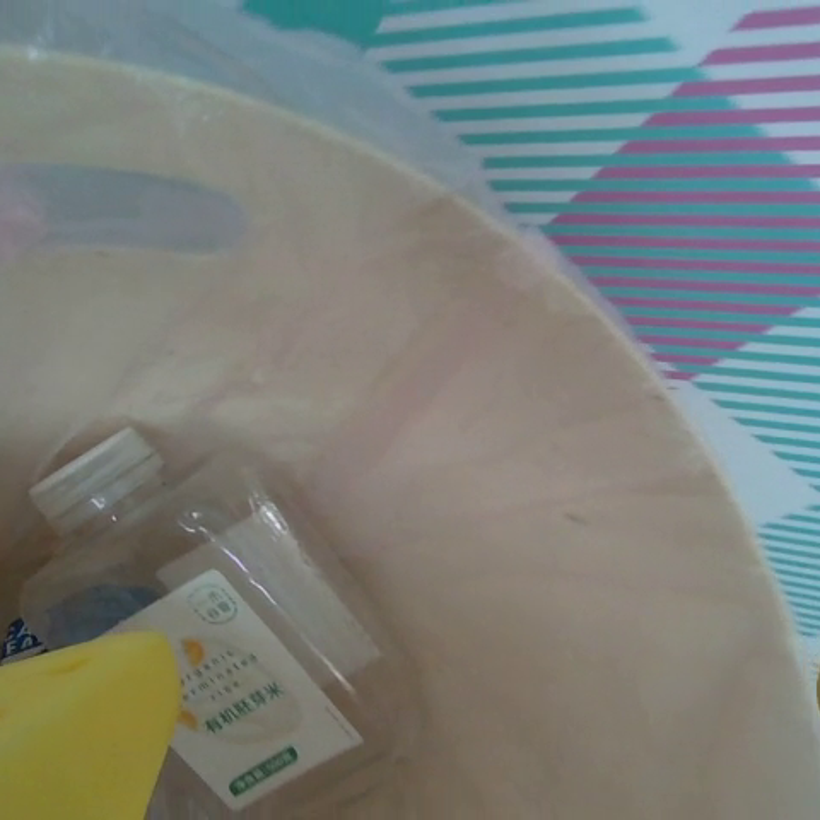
Judging by the camera view, is the white-labelled bottle at (212, 684) farther away than 40 cm from the gripper's fingertips, straight-line? (Y/N)
N
Horizontal direction for moving the bin at (520, 513) to the white-labelled bottle at (212, 684)? (left/right)
left
Which direction in the image, down or up, should the white-labelled bottle at (212, 684) be moved toward the bin at (520, 513)?
up
